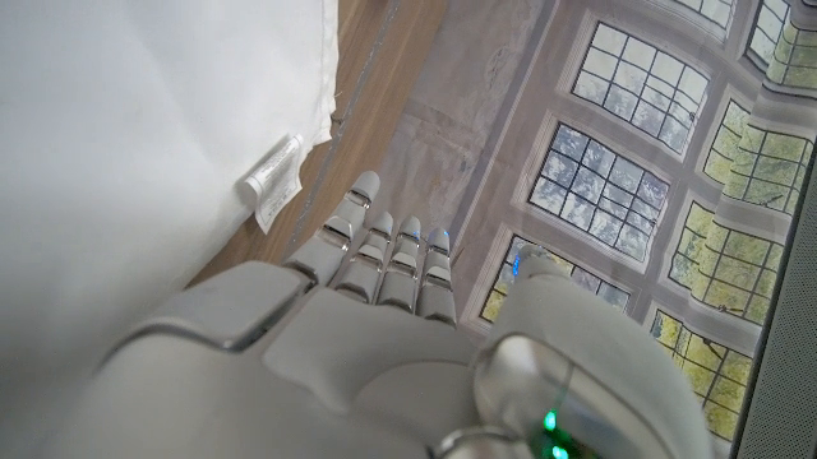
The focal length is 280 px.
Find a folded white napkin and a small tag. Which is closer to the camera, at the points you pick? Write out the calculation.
Folded white napkin: pixel (129, 142), depth ≈ 10.5 cm
Small tag: pixel (275, 180), depth ≈ 19.0 cm
Comparison: 10.5 < 19.0
Closer to the camera: folded white napkin
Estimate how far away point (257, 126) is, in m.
0.164
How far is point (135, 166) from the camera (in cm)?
11.0
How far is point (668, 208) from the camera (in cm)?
57.3
